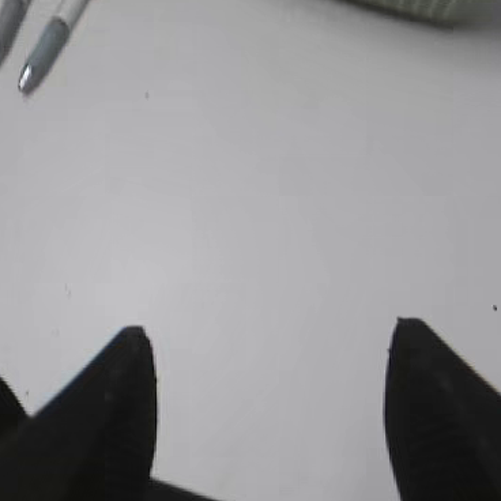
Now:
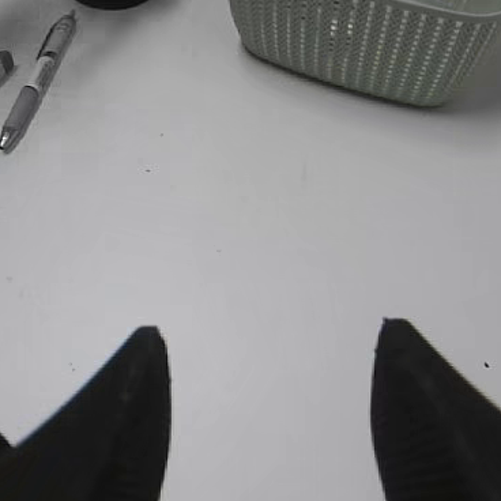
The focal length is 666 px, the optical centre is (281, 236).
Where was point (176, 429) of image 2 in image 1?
[177, 369]
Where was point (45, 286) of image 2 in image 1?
[39, 219]
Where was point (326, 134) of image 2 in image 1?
[335, 53]
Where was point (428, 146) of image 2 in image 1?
[444, 68]
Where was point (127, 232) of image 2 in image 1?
[123, 160]
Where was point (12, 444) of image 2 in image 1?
[11, 383]
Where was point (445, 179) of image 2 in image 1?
[461, 105]
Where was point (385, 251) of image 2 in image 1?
[395, 184]
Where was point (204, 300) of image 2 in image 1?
[205, 235]
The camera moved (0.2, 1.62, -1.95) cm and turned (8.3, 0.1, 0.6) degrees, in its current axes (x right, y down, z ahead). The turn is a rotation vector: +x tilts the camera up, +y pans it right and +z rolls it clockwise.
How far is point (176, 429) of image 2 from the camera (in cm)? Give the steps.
In image 1: (177, 369)
Lens distortion: small
Corrected for the turn = (177, 369) rotated by (-8.3, -0.1, -0.6) degrees = (173, 474)
Parallax in y = 474 - 429 = 45 px
Pixels from centre = 474 - 236 = 238 px
Depth = (focal length * move down - pixels from centre * move ahead) / parallax = (666 * 1.62 - 238 * (-1.95)) / 45 = (1078.92 - (-464.1)) / 45 = 1543.02 / 45 = 34.3 cm
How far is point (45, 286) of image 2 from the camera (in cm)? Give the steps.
In image 1: (39, 219)
Lens distortion: small
Corrected for the turn = (39, 219) rotated by (-8.3, -0.1, -0.6) degrees = (36, 318)
Parallax in y = 318 - 286 = 32 px
Pixels from centre = 318 - 236 = 82 px
Depth = (focal length * move down - pixels from centre * move ahead) / parallax = (666 * 1.62 - 82 * (-1.95)) / 32 = (1078.92 - (-159.9)) / 32 = 1238.82 / 32 = 38.7 cm
